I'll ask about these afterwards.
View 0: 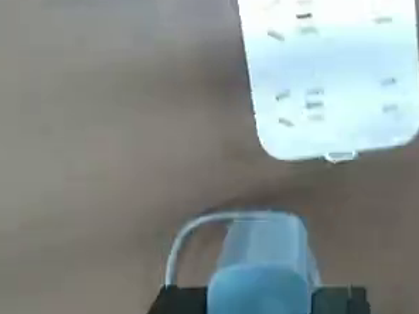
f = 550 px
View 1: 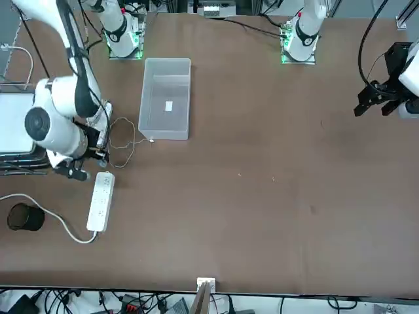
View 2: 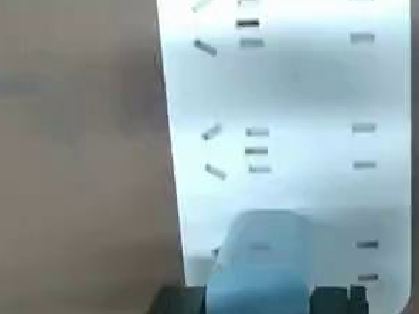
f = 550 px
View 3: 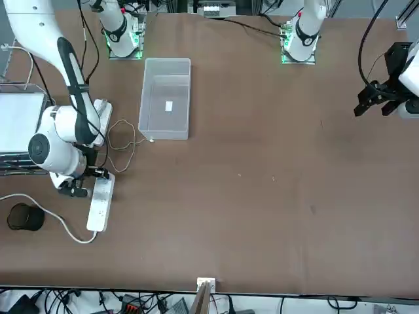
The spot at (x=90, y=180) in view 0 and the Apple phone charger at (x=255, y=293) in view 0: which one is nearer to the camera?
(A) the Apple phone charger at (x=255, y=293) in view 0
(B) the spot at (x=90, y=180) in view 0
A
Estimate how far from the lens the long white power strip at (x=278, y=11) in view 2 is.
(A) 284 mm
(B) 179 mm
B
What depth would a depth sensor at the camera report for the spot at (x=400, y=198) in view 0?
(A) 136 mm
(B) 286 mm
B
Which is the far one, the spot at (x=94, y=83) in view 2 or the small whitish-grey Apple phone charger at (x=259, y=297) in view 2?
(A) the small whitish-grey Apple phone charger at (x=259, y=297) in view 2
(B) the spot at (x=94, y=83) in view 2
B
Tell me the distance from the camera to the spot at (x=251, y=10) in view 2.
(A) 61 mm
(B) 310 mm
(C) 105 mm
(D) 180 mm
D
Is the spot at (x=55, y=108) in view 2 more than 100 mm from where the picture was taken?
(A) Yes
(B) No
A
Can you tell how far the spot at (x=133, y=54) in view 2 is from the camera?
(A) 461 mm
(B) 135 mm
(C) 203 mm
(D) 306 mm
C
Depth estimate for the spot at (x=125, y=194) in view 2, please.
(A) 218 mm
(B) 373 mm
A
